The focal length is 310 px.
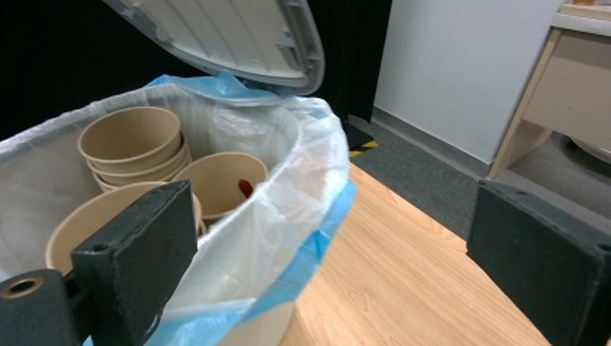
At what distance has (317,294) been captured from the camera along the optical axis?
0.387 m

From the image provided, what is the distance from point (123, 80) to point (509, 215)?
97.1 centimetres

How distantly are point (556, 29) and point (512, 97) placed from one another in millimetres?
267

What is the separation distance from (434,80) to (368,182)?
115.9cm

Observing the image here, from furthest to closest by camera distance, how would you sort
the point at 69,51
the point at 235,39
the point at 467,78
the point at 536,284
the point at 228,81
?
1. the point at 467,78
2. the point at 69,51
3. the point at 228,81
4. the point at 235,39
5. the point at 536,284

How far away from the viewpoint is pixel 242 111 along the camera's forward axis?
0.875ft

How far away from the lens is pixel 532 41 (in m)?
1.121

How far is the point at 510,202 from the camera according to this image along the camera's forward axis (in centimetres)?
7.9

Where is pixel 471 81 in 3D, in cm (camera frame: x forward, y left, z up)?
(135.1, -72.7, 39.7)

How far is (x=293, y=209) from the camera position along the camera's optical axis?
0.590 feet

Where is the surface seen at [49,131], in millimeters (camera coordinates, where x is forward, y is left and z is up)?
(234, 192, 31)

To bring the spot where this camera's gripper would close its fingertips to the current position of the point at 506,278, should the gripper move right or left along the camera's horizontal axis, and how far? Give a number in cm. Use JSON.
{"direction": "right", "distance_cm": 4.4}

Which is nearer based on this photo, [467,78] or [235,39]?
[235,39]

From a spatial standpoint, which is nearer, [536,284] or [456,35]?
[536,284]

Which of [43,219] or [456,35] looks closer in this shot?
[43,219]

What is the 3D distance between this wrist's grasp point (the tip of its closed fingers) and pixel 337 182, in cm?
9.5

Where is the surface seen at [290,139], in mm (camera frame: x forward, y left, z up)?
(234, 11, 25)

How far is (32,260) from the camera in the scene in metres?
0.232

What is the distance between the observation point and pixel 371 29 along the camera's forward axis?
1.378m

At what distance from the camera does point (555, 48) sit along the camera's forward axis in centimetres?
109.5

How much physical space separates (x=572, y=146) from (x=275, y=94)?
204.1cm

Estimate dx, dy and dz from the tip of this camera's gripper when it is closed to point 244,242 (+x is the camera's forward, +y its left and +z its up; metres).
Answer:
(0.055, 0.041, -0.031)

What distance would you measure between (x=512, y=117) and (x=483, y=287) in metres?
1.181

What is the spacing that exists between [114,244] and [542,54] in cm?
146.0

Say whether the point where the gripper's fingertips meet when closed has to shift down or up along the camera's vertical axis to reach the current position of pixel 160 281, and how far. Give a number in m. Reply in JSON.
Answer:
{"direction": "down", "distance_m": 0.019}

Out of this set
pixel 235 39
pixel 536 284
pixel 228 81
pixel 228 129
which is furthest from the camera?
pixel 228 129

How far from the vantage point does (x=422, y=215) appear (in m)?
0.487
